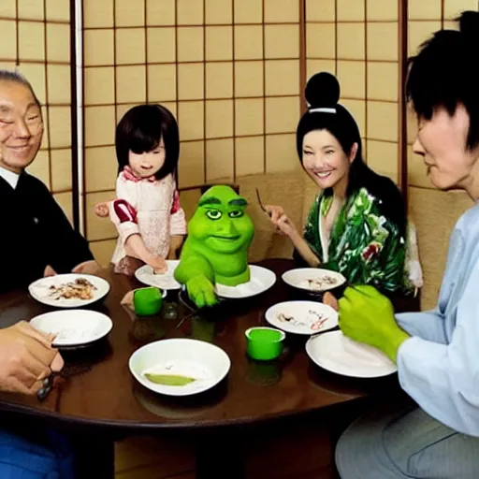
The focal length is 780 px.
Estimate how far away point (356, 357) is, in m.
1.629
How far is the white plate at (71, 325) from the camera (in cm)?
178.9
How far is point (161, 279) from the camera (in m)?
2.125
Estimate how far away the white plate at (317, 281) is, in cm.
216.2
